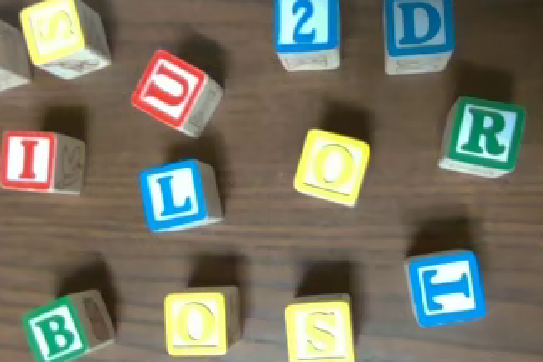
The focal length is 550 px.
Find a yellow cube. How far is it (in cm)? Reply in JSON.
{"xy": [334, 163], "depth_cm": 25.2}
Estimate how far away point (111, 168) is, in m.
0.299
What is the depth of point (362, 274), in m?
0.280
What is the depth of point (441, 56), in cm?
25.0
